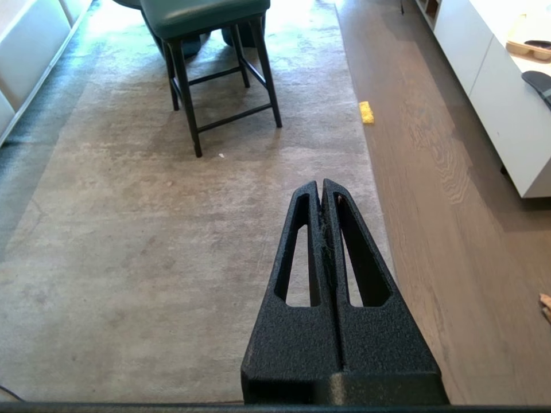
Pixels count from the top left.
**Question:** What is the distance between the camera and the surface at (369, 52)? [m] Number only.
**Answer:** 2.14

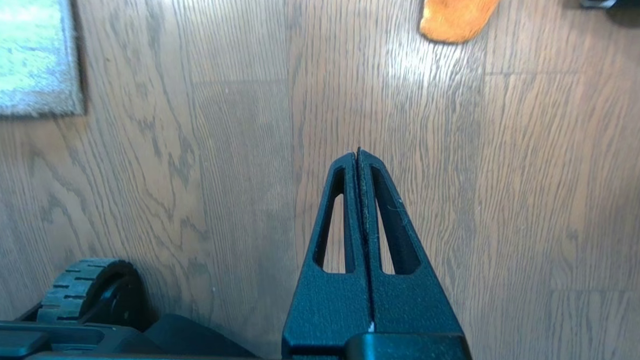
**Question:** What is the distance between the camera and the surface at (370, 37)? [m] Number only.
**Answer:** 0.43

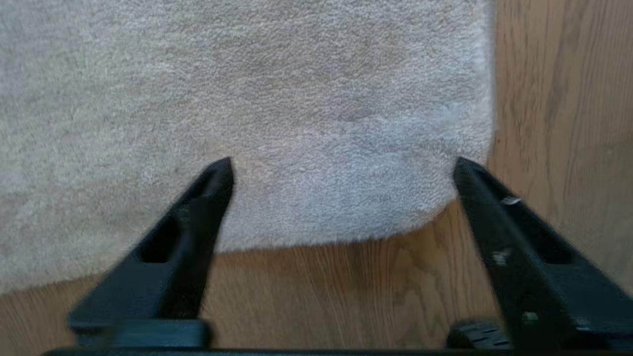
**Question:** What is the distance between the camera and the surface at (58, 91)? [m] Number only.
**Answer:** 0.30

